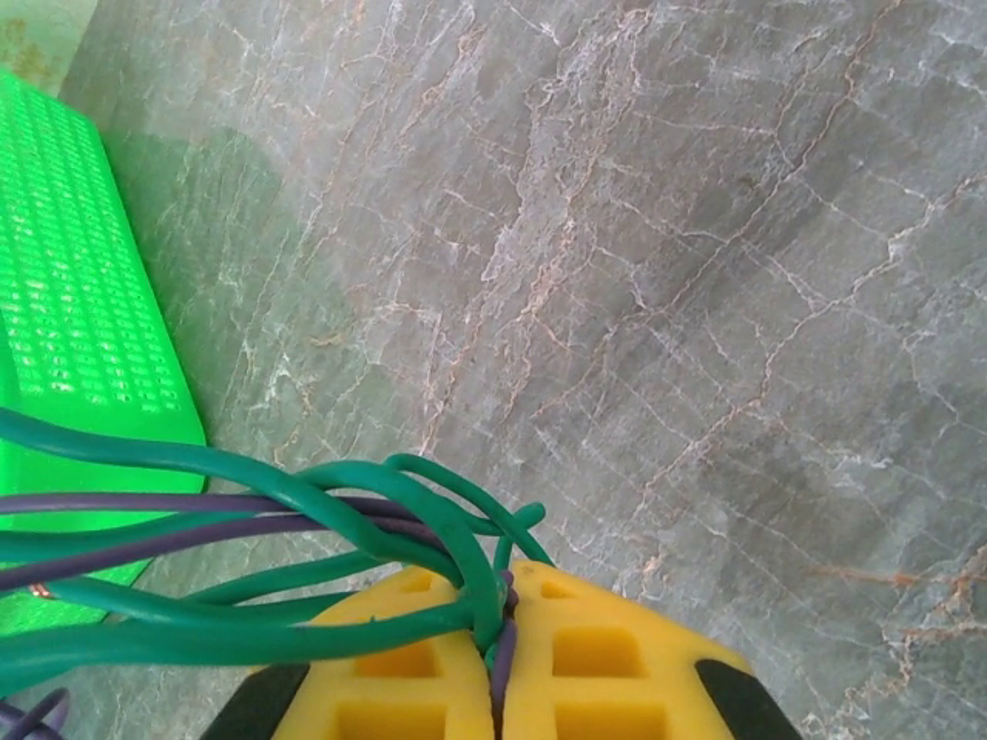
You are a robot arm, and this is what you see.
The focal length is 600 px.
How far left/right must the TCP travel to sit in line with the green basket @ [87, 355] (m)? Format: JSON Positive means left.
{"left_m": 0.176}

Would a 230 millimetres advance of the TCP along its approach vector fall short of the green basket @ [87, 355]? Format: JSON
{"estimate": false}

